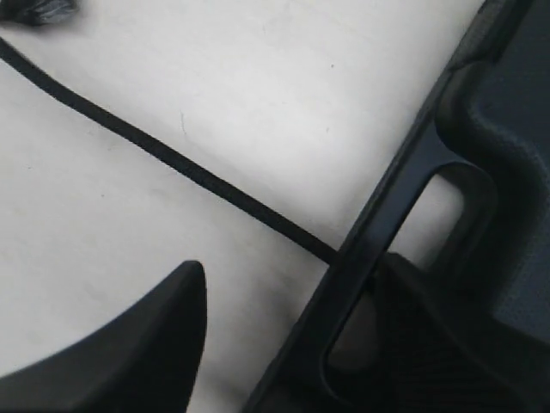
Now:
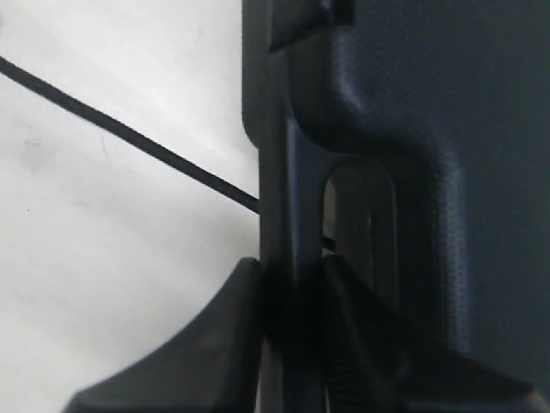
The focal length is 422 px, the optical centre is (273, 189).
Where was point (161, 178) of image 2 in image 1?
[248, 164]
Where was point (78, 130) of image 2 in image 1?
[155, 104]
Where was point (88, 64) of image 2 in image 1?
[167, 26]
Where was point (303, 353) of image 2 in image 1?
moved
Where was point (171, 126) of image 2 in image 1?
[261, 101]
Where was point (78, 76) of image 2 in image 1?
[156, 39]
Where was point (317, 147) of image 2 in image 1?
moved
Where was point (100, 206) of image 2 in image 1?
[177, 194]
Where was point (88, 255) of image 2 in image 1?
[163, 250]
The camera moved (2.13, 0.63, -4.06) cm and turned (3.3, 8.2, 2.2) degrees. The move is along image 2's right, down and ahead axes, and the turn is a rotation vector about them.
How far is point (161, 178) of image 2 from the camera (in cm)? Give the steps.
In image 1: (248, 164)
Lens distortion: small
Without the rotation = (248, 164) rotated by (-3.3, -8.2, -2.2) degrees = (186, 190)
Parallax in x = 186 - 161 = 25 px
Pixels from centre = 186 - 273 = -87 px
Depth = (focal length · move right - pixels from centre · move ahead) / parallax = (422 · 2.13 - (-87) · (-4.06)) / 25 = (898.86 - 353.22) / 25 = 545.64 / 25 = 21.8 cm
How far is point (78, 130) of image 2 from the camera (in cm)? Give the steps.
In image 1: (155, 104)
Lens distortion: small
Without the rotation = (155, 104) rotated by (-3.3, -8.2, -2.2) degrees = (85, 131)
Parallax in x = 85 - 78 = 7 px, too small to triangulate
Depth by eye ≈ 22.1 cm
